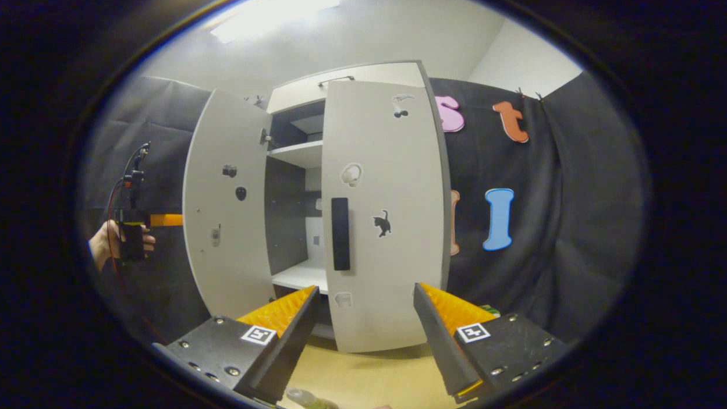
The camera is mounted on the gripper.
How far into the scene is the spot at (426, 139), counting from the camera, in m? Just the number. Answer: 0.380
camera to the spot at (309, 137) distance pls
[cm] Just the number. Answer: 76.5
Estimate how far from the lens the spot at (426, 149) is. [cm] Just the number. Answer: 38.0
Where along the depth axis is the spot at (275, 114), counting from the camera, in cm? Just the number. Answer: 50.9
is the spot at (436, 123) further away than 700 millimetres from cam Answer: no
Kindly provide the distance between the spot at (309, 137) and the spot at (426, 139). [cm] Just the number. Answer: 57.2
